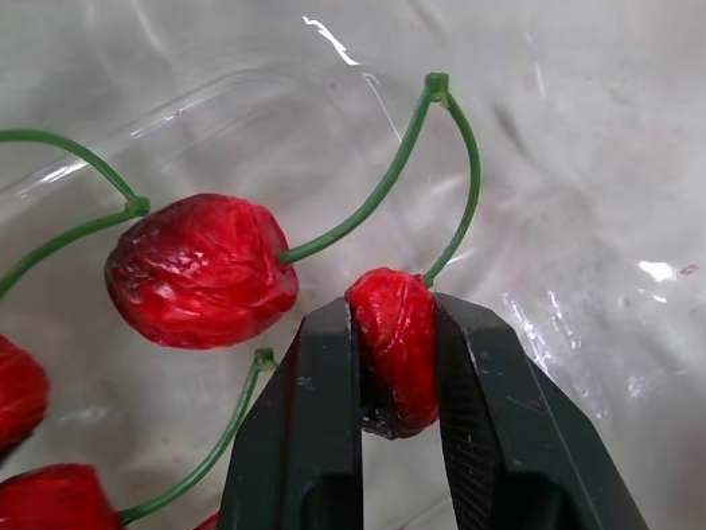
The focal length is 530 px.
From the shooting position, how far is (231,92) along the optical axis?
0.12 metres

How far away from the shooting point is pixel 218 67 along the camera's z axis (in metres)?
0.12

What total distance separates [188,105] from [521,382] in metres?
0.09

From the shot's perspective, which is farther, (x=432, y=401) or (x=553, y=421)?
(x=432, y=401)

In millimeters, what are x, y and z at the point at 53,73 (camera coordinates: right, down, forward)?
(-68, -44, 118)

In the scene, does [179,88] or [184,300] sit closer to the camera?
[184,300]

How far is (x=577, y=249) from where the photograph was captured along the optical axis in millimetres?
127

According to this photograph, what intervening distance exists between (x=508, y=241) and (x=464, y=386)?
62 millimetres

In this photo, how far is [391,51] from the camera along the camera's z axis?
0.400ft

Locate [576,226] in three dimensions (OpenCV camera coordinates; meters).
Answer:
(0.054, -0.009, 0.127)

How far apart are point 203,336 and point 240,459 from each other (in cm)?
3.2

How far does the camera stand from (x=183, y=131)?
0.12 m

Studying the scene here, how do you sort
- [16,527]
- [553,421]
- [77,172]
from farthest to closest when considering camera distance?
[77,172]
[16,527]
[553,421]

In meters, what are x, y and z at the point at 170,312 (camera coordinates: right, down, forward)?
(-0.031, 0.008, 0.089)

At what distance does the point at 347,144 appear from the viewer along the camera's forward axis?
0.12 m

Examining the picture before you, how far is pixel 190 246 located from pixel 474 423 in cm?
5.4

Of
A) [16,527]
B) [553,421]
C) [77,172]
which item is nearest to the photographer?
[553,421]

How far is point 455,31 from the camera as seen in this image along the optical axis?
0.12 meters

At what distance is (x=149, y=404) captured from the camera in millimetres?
119

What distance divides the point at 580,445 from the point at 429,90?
82 millimetres

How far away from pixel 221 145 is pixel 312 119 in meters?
0.02

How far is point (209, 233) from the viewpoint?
0.09 meters
